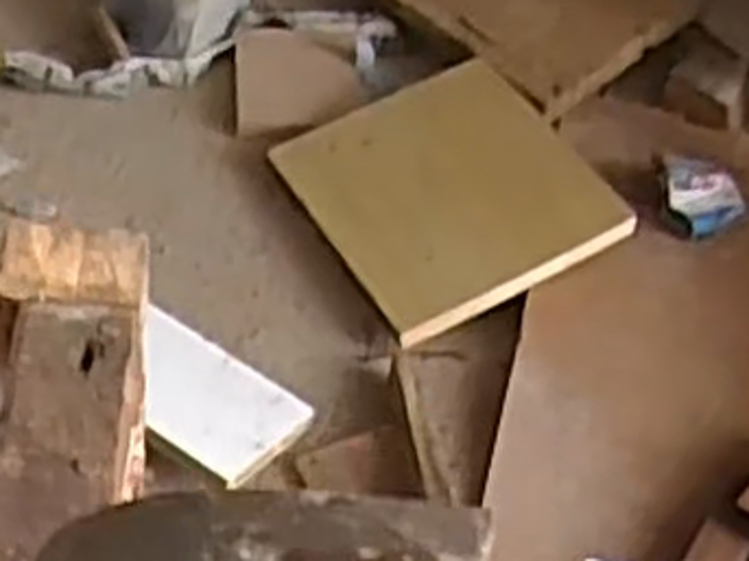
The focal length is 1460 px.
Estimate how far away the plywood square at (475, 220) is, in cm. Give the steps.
Endpoints: (270, 151), (634, 227)
Real size: about 29.0 cm
Size in pixels = sqrt((634 - 270)^2 + (227 - 151)^2) = 372 px
Distance = focal length * real size / size in pixels = 1460 * 29.0 / 372 = 113.8 cm
